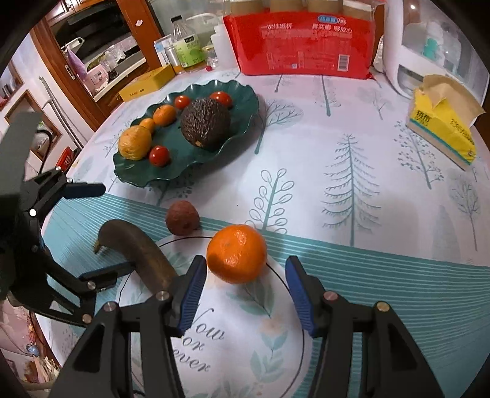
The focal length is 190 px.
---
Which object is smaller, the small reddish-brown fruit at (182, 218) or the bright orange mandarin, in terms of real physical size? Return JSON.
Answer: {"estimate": "small reddish-brown fruit"}
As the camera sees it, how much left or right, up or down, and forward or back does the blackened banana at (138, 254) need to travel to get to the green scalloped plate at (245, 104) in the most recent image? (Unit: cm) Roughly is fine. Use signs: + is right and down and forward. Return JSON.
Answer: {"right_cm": 9, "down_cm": -19, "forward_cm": 9}
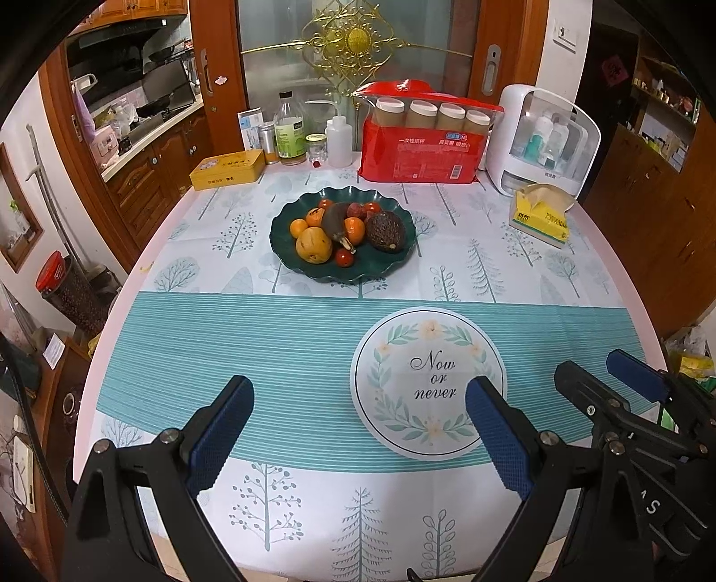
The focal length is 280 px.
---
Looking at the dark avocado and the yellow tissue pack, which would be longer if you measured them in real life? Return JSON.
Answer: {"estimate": "yellow tissue pack"}
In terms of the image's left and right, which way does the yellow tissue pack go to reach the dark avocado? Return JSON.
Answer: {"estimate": "left"}
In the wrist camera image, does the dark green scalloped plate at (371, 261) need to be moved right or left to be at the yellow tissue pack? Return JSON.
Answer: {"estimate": "right"}
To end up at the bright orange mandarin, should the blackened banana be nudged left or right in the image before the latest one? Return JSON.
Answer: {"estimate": "right"}
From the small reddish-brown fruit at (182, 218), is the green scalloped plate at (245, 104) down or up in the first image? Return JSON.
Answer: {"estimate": "up"}
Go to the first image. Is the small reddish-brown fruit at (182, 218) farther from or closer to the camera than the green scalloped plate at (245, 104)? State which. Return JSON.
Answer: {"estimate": "closer"}
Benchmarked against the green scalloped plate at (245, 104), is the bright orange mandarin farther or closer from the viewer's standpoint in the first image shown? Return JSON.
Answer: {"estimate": "closer"}
